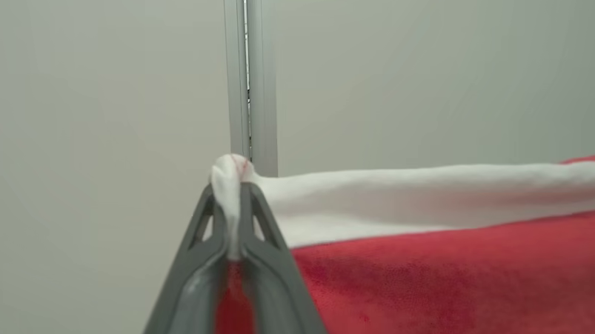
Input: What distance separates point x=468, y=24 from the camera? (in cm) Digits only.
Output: 61.5
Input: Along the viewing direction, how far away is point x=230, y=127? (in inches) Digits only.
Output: 20.3
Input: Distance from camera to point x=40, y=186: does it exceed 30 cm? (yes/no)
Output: yes
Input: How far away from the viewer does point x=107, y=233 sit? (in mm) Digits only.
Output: 448
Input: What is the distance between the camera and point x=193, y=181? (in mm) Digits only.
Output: 500
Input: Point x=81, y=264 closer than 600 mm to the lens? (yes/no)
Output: yes
